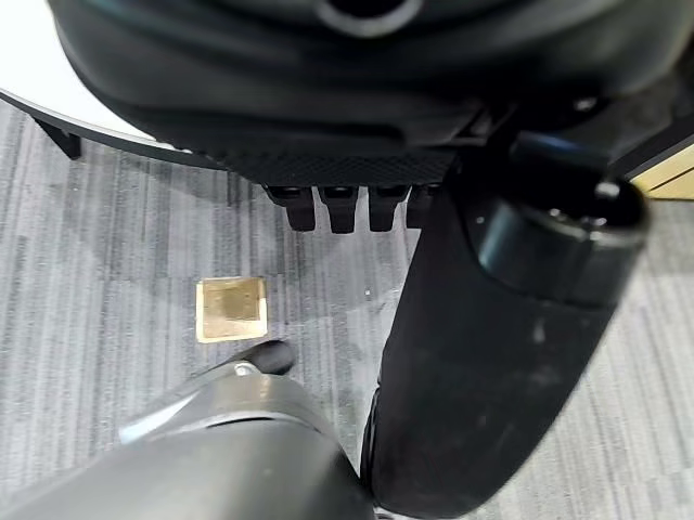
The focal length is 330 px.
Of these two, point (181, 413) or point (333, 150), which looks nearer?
point (333, 150)

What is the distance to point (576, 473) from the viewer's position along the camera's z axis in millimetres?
656

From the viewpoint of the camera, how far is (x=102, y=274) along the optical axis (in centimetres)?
60.9

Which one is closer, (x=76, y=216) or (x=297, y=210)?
(x=297, y=210)

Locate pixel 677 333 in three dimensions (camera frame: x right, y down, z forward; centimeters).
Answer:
(75.6, 13.9, 78.4)

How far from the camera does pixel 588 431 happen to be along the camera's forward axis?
68.4 centimetres

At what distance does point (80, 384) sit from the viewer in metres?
0.558

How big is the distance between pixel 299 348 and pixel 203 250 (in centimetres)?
27.1

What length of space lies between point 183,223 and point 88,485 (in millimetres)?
680

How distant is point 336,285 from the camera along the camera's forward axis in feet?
2.216

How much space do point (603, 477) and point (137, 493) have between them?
88.1 centimetres

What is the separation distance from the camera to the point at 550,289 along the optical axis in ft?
0.148

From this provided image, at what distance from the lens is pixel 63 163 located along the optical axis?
2.135 ft

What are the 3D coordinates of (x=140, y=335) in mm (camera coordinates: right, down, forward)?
(-397, 109, 594)

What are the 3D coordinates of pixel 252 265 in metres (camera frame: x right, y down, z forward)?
(-0.219, -0.017, 0.659)

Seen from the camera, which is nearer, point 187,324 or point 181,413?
point 181,413

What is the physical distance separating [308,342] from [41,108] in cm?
48.1

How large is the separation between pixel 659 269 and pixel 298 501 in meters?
1.079

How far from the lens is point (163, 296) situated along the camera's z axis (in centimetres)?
61.7

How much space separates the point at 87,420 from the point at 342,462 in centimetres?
66.5

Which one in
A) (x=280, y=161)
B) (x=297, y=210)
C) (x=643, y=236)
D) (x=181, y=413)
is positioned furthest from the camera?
(x=297, y=210)

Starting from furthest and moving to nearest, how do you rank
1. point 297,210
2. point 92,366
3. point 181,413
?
point 92,366
point 297,210
point 181,413

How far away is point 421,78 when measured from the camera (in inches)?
1.78
